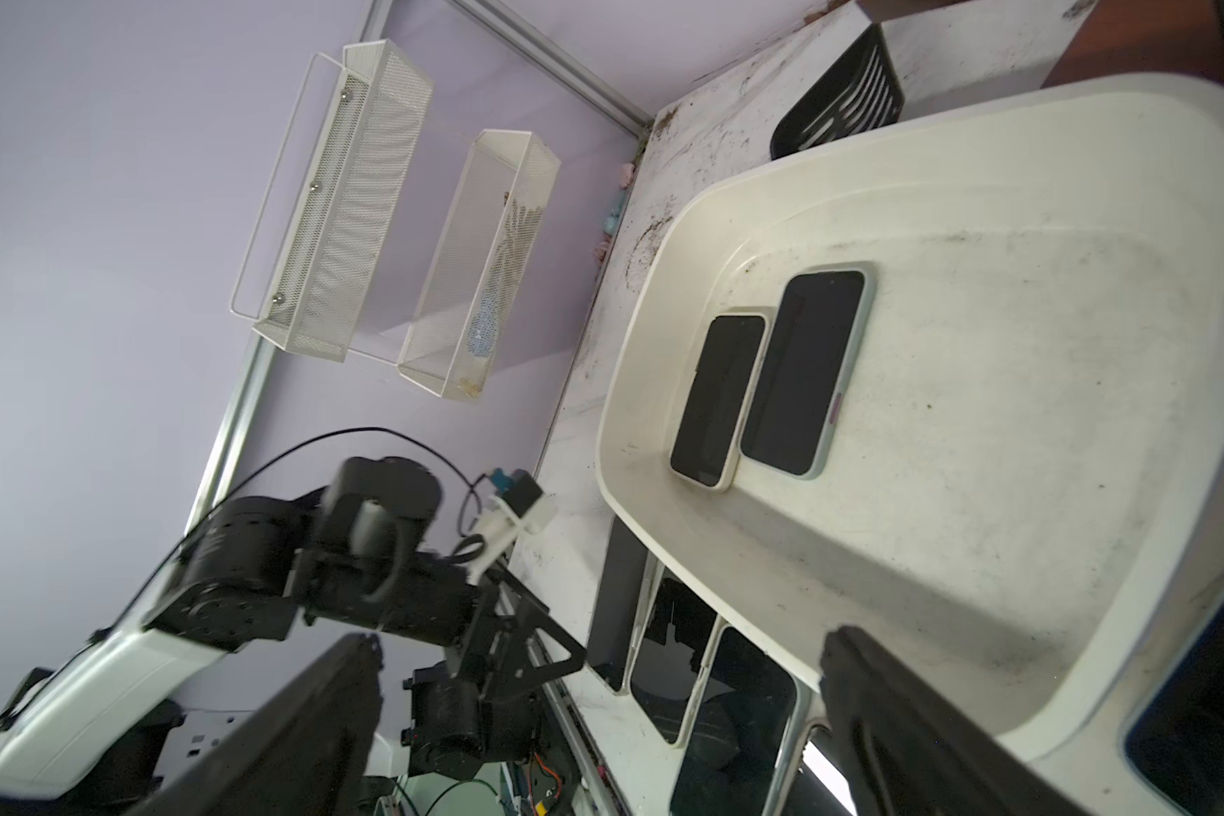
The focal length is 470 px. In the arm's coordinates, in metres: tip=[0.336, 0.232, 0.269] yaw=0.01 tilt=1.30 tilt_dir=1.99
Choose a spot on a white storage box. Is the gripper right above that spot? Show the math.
White storage box: at (840, 160)
Where the gripper would land: (1046, 711)
Gap right in the picture: about 0.039 m (measured in the arm's xy plane; from this camera angle, the point appears left of the landing spot)
Gap up in the picture: about 0.283 m
Picture right, in the arm's axes = (cos(yaw), sin(yaw)) = (cos(0.01), sin(0.01)) = (1.000, 0.010)
Picture up, in the arm's axes = (-sin(yaw), cos(yaw)) = (-0.010, 1.000)
Move = gap right * picture right + gap up * picture up = 0.039 * (1.000, 0.010) + 0.283 * (-0.010, 1.000) = (0.036, 0.283) m
New position = tip + move = (0.336, 0.232) + (0.036, 0.283) = (0.372, 0.515) m
Distance to move = sqrt(0.036^2 + 0.283^2) = 0.285 m
Lined up (within 0.02 m)? 0.285 >= 0.02, so no
